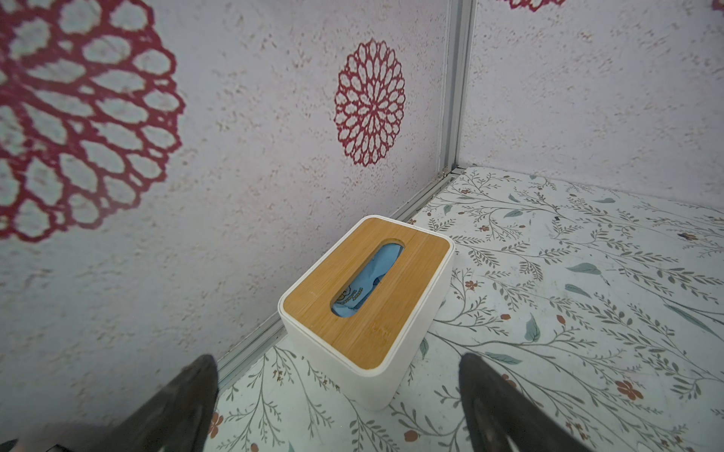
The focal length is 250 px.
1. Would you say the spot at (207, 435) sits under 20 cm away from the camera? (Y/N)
Y.
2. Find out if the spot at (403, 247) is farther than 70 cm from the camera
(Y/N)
N.
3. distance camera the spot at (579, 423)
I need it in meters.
0.192
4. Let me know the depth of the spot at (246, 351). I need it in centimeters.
30.7
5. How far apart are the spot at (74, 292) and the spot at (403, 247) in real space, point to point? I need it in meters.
0.313
